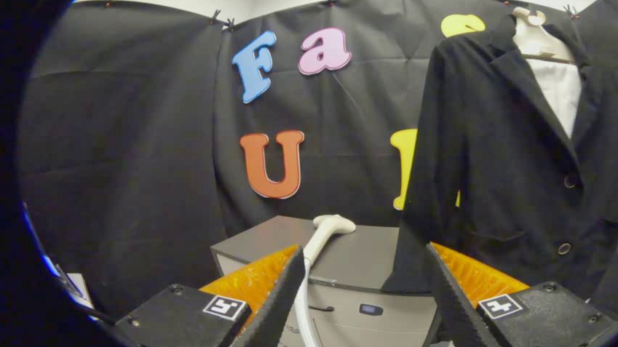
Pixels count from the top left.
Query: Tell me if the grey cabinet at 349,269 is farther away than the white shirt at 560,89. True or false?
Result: true
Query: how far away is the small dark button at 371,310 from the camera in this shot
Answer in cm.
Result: 33.8 cm
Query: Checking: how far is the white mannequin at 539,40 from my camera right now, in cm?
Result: 18.2 cm
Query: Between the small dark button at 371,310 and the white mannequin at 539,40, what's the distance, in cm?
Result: 64.6 cm
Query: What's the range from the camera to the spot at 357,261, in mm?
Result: 426 mm
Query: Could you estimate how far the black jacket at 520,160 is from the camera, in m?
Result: 0.222 m
